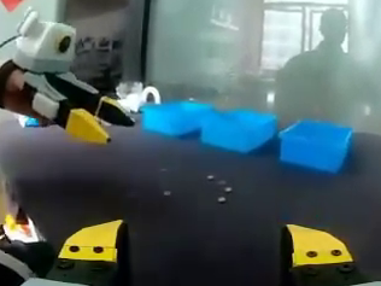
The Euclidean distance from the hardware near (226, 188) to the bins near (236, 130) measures 16.4 cm.
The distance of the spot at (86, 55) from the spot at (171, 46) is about 75.5 cm.
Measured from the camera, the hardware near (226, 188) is 33.7 cm away.
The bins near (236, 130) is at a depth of 47.1 cm.
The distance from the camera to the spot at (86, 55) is 143.1 cm.
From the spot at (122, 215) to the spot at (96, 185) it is 8.3 cm.
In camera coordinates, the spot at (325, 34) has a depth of 61.5 cm.
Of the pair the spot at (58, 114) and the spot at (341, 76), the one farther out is the spot at (341, 76).
